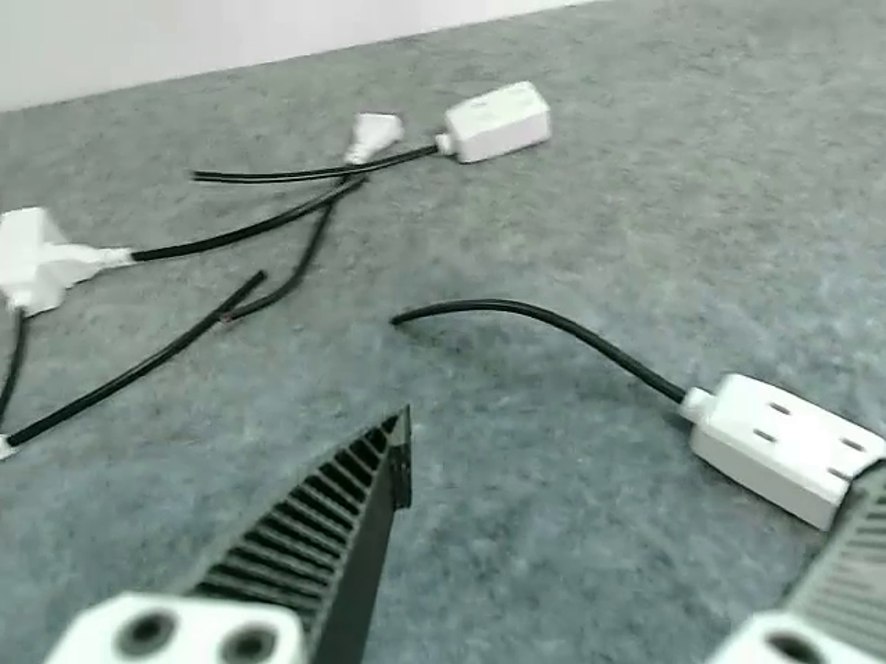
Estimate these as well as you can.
Input: Suppose a pointer is wrongly resting on the white plug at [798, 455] instead of the white connector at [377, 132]. To fix it, should it slide left or right in the picture?
Output: left
Input: Looking through the camera, which side of the white connector does the white plug not sit on, right or left?
Output: left
